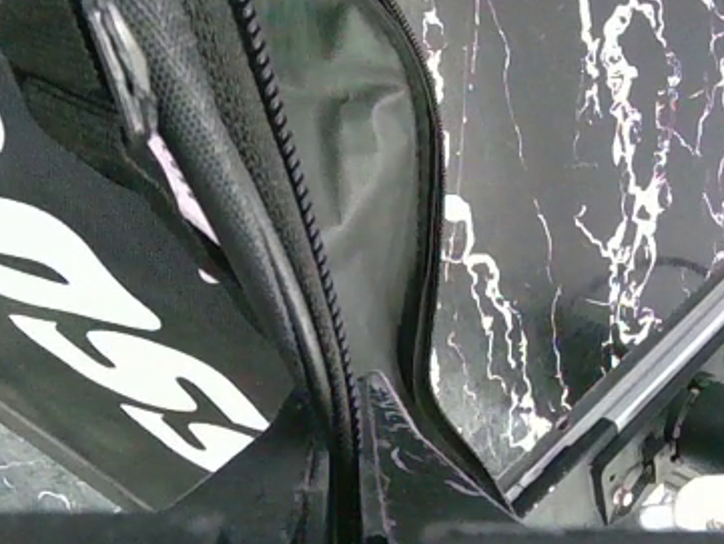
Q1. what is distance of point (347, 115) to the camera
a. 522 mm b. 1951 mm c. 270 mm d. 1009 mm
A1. c

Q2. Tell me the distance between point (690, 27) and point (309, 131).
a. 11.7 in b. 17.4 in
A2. a

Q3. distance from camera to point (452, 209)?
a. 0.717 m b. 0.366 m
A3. b

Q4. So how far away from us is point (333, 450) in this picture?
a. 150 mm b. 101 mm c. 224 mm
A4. b

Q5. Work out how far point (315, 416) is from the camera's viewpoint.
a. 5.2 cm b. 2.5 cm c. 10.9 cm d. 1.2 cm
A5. c

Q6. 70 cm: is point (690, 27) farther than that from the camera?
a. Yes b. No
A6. b

